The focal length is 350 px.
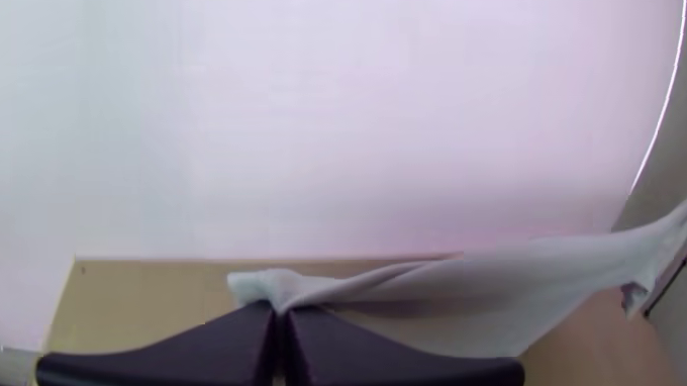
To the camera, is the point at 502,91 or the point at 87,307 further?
the point at 502,91

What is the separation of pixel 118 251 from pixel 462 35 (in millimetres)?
626

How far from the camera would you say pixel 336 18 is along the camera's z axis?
1.290ft

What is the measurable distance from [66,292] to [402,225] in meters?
0.572

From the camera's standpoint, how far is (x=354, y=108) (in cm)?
46.9

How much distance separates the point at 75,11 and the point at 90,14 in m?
0.022

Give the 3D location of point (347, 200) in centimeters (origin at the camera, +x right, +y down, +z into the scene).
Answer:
(0.6, 1.2, 54.8)

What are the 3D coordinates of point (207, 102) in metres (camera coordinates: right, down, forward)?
(-0.166, -0.116, 0.404)

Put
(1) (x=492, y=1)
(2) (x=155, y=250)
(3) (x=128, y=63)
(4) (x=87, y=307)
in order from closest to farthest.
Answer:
(3) (x=128, y=63)
(4) (x=87, y=307)
(1) (x=492, y=1)
(2) (x=155, y=250)

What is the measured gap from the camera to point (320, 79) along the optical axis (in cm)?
43.2

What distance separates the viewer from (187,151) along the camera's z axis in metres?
0.430

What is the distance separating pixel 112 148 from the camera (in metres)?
0.391

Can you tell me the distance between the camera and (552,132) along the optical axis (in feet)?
1.963

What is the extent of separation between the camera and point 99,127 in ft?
1.215

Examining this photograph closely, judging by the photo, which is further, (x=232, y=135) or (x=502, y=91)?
(x=502, y=91)

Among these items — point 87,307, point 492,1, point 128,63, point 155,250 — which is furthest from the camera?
point 155,250

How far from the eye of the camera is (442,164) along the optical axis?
56.3 centimetres

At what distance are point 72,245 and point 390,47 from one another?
57.8 centimetres

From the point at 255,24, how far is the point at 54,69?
264 mm

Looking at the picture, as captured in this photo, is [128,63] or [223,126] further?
[223,126]

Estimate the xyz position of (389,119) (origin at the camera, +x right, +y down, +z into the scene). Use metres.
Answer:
(0.068, -0.105, 0.493)

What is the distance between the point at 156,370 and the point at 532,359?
23.59 inches

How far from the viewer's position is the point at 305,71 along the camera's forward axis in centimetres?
42.1
